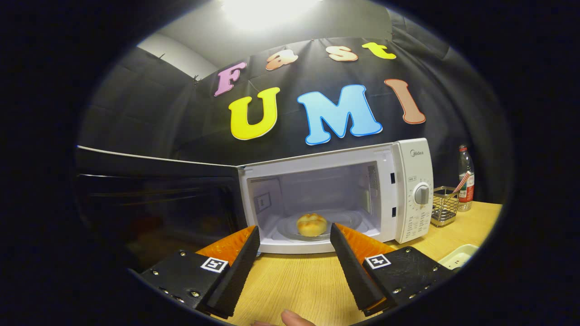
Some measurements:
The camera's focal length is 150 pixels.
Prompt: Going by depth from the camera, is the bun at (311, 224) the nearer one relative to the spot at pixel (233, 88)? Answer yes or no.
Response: yes

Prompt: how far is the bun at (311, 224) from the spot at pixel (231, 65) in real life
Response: approx. 132.6 centimeters

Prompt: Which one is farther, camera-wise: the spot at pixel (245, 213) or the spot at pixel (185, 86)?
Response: the spot at pixel (185, 86)

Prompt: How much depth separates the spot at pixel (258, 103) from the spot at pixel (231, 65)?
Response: approx. 13.0 centimeters

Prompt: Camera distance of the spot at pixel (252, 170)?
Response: approx. 27.0 centimeters

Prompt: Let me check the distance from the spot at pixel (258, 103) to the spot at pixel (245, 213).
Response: approx. 66.1 centimeters

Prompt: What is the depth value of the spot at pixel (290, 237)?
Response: approx. 27.8 centimeters

